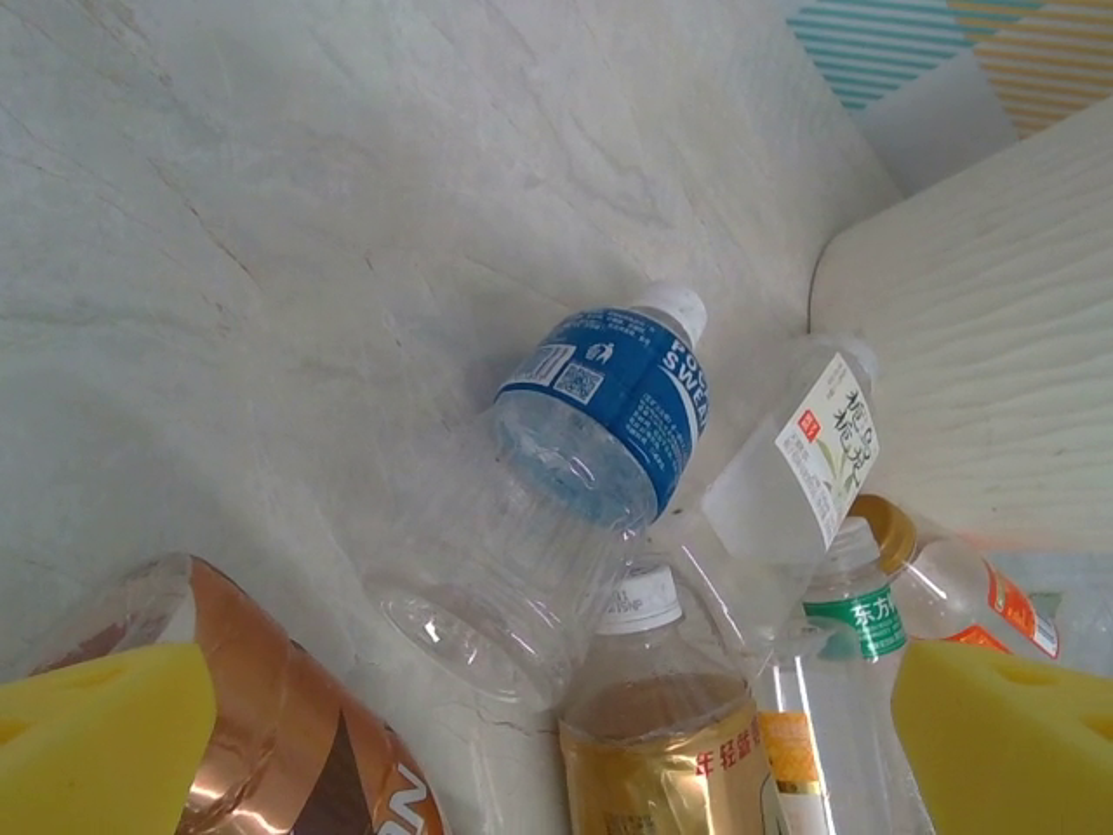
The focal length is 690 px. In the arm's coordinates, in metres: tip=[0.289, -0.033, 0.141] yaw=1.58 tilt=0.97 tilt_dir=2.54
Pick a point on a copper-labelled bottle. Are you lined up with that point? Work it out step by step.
Copper-labelled bottle: at (263, 721)
Where the gripper would land if lowered straight down: (329, 658)
Error right in the picture: about -0.016 m
Error up in the picture: about -0.011 m
Picture right, in the arm's axes = (cos(yaw), sin(yaw)) = (cos(1.58), sin(1.58)) = (-0.009, 1.000)
Picture up, in the arm's axes = (-sin(yaw), cos(yaw)) = (-1.000, -0.009)
Move = error right * picture right + error up * picture up = -0.016 * (-0.009, 1.000) + (-0.011) * (-1.000, -0.009) = (0.011, -0.016) m
New position = tip + move = (0.289, -0.033) + (0.011, -0.016) = (0.300, -0.049) m
Distance to move = sqrt(0.011^2 + (-0.016)^2) = 0.019 m
Lined up (within 0.02 m)? 0.019 < 0.02, so yes
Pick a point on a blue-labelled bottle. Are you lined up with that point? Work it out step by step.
Blue-labelled bottle: at (600, 409)
Where the gripper would land if lowered straight down: (329, 658)
Error right in the picture: about 0.073 m
Error up in the picture: about 0.067 m
Picture right, in the arm's axes = (cos(yaw), sin(yaw)) = (cos(1.58), sin(1.58)) = (-0.009, 1.000)
Picture up, in the arm's axes = (-sin(yaw), cos(yaw)) = (-1.000, -0.009)
Move = error right * picture right + error up * picture up = 0.073 * (-0.009, 1.000) + 0.067 * (-1.000, -0.009) = (-0.068, 0.072) m
New position = tip + move = (0.289, -0.033) + (-0.068, 0.072) = (0.221, 0.039) m
Distance to move = sqrt((-0.068)^2 + 0.072^2) = 0.099 m
Lined up (within 0.02 m)? 0.099 >= 0.02, so no
